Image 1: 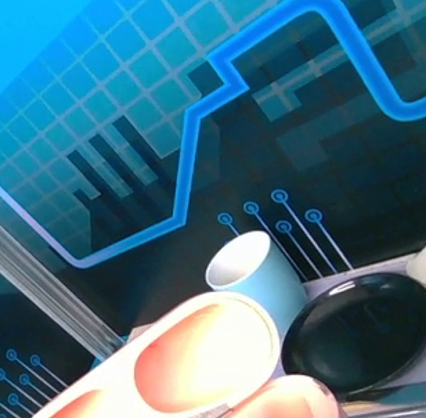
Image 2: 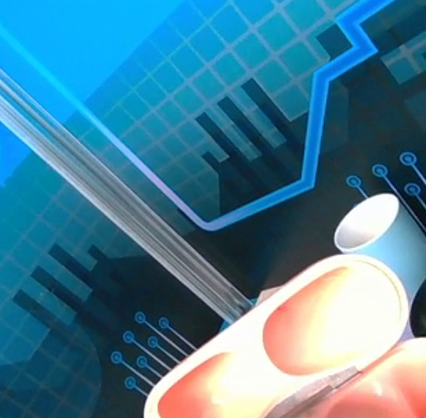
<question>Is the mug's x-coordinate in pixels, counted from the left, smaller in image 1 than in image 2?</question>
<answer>yes</answer>
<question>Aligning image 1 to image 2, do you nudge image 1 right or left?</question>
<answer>right</answer>
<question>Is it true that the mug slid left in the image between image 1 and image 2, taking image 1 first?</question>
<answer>no</answer>
